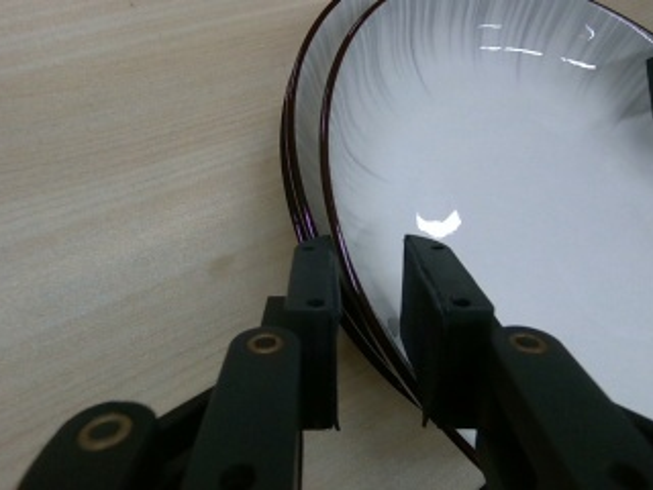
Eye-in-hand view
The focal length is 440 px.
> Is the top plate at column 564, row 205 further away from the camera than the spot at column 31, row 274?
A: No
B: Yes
B
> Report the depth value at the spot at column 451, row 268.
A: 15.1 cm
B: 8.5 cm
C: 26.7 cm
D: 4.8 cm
B
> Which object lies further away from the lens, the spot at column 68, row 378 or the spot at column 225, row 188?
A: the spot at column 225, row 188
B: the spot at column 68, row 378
A
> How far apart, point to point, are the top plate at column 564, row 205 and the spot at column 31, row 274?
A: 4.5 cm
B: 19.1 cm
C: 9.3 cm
B
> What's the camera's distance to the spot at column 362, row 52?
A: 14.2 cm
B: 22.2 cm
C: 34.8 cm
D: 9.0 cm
A
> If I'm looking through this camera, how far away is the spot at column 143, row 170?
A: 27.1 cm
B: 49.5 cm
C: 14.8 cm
C
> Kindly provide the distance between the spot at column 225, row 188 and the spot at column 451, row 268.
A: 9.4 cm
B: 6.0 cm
A
